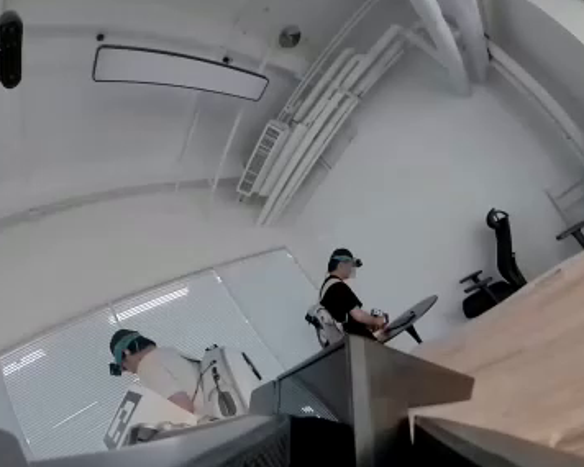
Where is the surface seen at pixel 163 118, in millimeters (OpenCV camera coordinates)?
(-1251, -1132, 2372)

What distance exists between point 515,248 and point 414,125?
1.580 m

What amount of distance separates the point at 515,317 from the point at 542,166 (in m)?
1.969

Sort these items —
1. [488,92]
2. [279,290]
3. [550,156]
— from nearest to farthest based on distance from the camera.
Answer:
[550,156], [488,92], [279,290]

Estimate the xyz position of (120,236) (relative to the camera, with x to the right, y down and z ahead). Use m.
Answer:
(-1.793, -0.041, 2.497)

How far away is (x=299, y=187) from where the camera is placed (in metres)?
3.445

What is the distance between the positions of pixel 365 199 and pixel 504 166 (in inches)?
58.10

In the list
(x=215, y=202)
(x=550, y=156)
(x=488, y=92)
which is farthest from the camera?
(x=215, y=202)

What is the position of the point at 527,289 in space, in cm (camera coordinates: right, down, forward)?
(81.1, 15.1, 61.0)

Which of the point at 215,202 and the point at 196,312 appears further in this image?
the point at 215,202

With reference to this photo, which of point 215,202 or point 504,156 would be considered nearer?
point 504,156

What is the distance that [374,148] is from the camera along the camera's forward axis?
2.672 m

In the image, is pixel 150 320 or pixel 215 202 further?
pixel 215 202

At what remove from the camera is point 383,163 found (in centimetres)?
261.3

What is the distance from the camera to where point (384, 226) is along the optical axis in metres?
2.627

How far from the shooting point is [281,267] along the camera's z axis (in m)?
3.133

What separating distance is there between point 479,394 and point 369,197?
100.22 inches

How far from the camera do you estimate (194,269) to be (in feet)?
8.617

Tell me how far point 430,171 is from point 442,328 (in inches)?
65.77

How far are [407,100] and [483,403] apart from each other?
9.235ft

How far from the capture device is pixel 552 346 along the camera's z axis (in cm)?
29.1

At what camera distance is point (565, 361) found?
232 mm

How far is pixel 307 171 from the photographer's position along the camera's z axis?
9.848 ft
